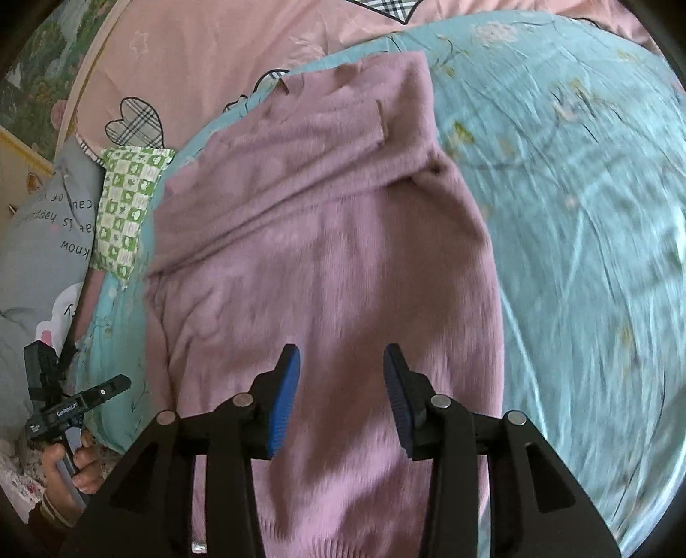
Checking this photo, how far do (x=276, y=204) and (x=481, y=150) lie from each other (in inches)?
7.90

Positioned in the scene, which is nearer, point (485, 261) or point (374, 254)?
point (485, 261)

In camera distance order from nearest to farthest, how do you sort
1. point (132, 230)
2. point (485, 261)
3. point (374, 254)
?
point (485, 261) < point (374, 254) < point (132, 230)

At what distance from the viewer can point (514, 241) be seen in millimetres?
163

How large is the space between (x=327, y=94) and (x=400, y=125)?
12.6 centimetres

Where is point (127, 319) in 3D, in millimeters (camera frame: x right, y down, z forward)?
(-487, 76, 450)

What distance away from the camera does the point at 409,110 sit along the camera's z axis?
21.0 centimetres

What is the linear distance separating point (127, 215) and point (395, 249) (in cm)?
65.3

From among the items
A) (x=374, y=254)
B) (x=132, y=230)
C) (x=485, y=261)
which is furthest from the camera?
(x=132, y=230)

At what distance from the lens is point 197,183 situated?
1.145ft

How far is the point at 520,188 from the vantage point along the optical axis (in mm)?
165

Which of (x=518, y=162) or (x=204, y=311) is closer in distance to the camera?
(x=518, y=162)

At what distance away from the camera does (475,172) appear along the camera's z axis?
184 mm

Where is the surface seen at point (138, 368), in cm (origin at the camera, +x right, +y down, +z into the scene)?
(-37.3, 15.2, 35.9)

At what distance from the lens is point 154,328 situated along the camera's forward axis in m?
0.262

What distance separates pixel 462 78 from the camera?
20.2cm

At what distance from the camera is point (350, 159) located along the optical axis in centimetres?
23.0

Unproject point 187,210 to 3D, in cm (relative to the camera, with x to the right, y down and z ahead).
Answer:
(-22.3, -10.8, 32.2)

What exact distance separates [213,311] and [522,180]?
0.952 ft

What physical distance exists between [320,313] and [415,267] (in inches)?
3.17

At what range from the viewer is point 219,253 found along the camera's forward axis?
23.2 centimetres

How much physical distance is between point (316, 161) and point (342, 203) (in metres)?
0.059

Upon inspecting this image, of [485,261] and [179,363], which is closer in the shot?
[485,261]
